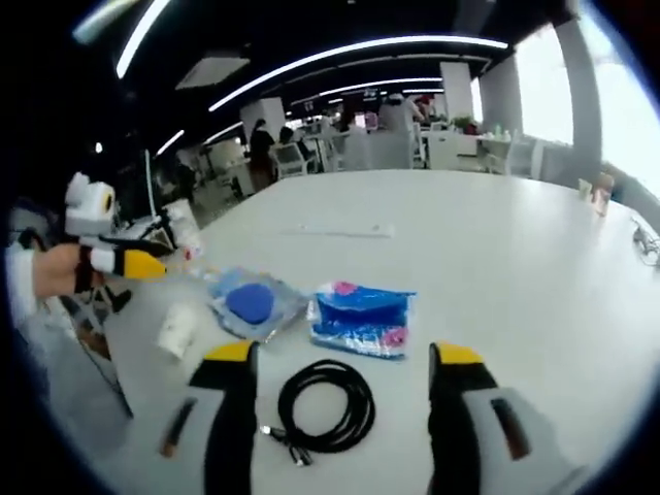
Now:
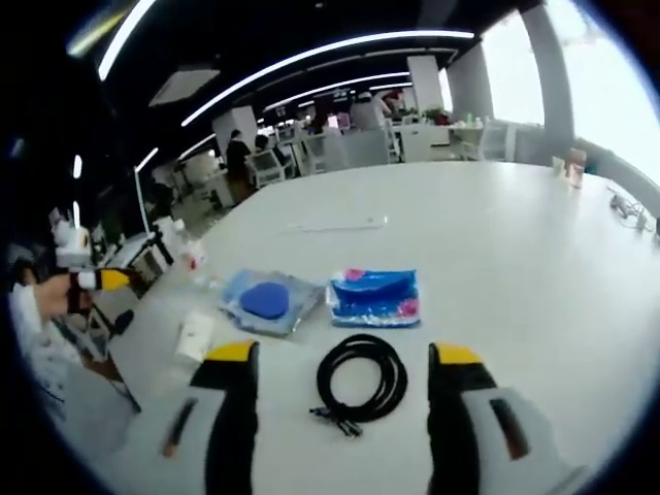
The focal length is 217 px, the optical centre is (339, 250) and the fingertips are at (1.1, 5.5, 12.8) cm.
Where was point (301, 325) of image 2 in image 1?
[278, 335]
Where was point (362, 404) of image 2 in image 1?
[321, 434]
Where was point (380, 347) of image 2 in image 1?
[351, 375]
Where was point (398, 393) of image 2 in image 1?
[362, 430]
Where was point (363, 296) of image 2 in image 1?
[348, 315]
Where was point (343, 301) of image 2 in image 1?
[326, 318]
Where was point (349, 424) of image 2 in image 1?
[301, 451]
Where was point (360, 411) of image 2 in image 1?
[316, 442]
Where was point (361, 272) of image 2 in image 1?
[353, 287]
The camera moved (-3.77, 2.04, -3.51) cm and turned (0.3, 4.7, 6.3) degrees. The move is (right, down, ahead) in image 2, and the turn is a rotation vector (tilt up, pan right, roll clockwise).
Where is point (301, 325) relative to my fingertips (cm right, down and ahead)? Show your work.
Match in image 1: (278, 335)
Lens distortion: small
Without the rotation = (278, 335) rotated by (-0.3, -4.7, -6.3) degrees = (268, 346)
Disparity in x = 268 - 301 = -33 px
Pixels from centre = 268 - 339 = -71 px
Depth = (focal length * move right - pixels from centre * move ahead) / disparity = (217 * (-3.77) - (-71) * (-3.51)) / (-33) = (-818.09 - 249.21) / (-33) = -1067.3 / (-33) = 32.3 cm
Right of the camera: about -5.9 cm
Down from the camera: about 11.8 cm
Offset = (right, down, depth) - fingertips = (-5.9, 11.8, 32.3) - (1.1, 5.5, 12.8) = (-7.0, 6.3, 19.5) cm
Is that point where the fingertips would close? no
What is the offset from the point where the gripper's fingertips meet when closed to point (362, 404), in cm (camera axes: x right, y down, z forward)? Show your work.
Match in image 1: (321, 434)
Lens distortion: too large to triangulate
Estimated depth: about 19.0 cm
Right of the camera: about 2.5 cm
Down from the camera: about 16.7 cm
Offset = (right, down, depth) - fingertips = (2.5, 16.7, 19.0) - (1.1, 5.5, 12.8) = (1.4, 11.2, 6.2) cm
Is that point where the fingertips would close? no
